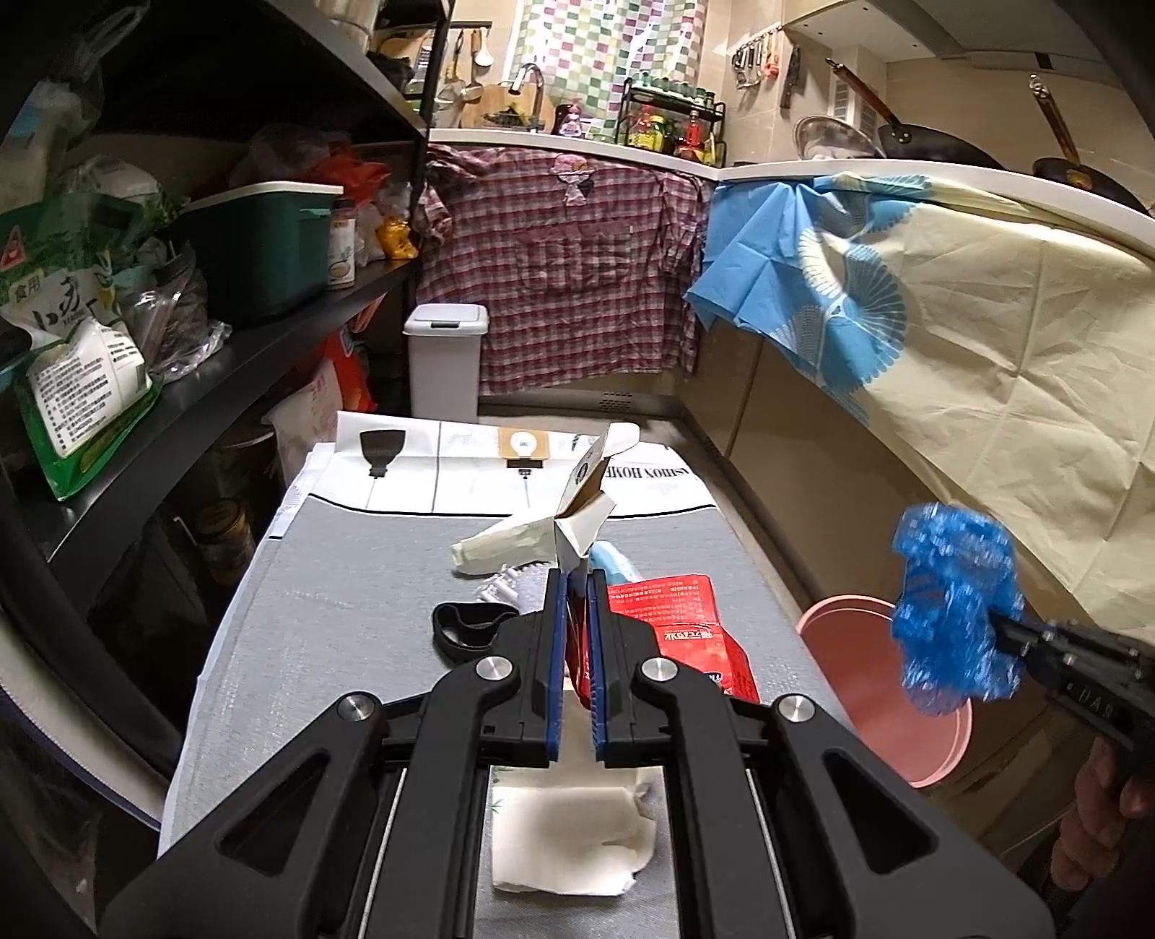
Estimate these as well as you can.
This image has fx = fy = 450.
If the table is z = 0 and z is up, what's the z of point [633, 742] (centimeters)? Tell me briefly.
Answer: Its height is 20.7 centimeters.
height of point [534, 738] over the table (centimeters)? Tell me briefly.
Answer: Its height is 20.4 centimeters.
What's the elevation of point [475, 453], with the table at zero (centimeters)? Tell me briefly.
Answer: Its height is 2.1 centimeters.
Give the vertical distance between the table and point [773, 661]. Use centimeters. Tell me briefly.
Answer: Its height is 2.7 centimeters.
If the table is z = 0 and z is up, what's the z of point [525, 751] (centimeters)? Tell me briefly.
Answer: It's 20.1 centimeters up.
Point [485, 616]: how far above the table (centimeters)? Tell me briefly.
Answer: It's 2.6 centimeters up.
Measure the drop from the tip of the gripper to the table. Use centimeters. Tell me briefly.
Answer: The drop is 17.5 centimeters.
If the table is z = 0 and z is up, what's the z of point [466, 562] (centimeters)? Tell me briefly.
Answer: Its height is 1.6 centimeters.
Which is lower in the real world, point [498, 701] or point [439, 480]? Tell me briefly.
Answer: It's point [439, 480].
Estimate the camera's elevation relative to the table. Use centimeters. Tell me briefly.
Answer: It's 27.0 centimeters up.
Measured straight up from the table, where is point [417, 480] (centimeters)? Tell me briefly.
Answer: Its height is 0.0 centimeters.
